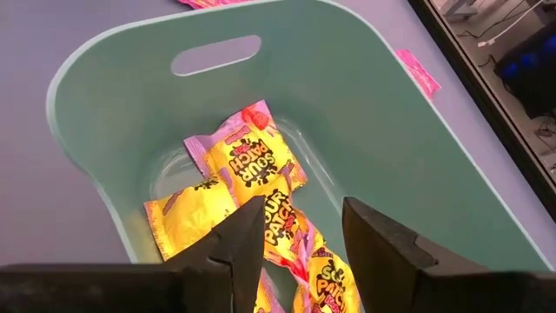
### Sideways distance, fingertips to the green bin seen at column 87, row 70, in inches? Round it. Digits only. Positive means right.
-4

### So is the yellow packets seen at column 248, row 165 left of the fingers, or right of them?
left

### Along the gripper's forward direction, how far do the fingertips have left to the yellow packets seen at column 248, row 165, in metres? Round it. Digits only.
0.12

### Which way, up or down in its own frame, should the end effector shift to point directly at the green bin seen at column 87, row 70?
up

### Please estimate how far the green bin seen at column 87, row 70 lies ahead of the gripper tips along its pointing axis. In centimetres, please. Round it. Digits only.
3

